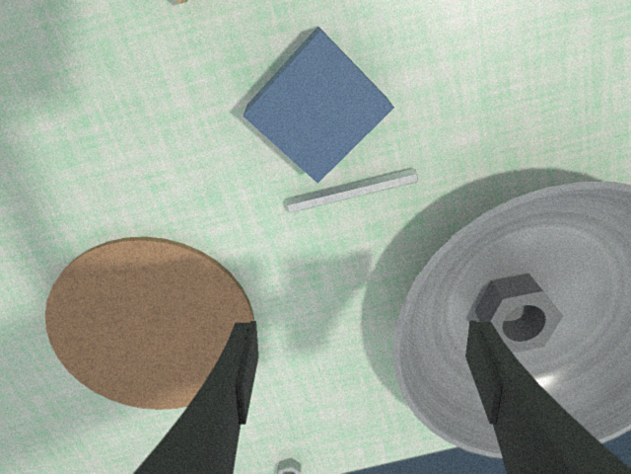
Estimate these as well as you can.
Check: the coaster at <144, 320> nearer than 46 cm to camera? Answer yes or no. Yes
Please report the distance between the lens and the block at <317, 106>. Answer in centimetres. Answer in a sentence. The range from the camera to the block at <317, 106> is 20.5 cm.
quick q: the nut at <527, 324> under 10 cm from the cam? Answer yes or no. No
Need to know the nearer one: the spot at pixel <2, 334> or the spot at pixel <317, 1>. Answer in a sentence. Comparing how far the spot at pixel <2, 334> and the spot at pixel <317, 1> are from the camera, the nearer is the spot at pixel <317, 1>.
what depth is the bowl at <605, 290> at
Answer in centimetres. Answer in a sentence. Relative to the camera, the bowl at <605, 290> sits at a depth of 26.6 cm.
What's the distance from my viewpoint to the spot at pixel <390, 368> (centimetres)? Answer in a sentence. The spot at pixel <390, 368> is at a depth of 28.7 cm.
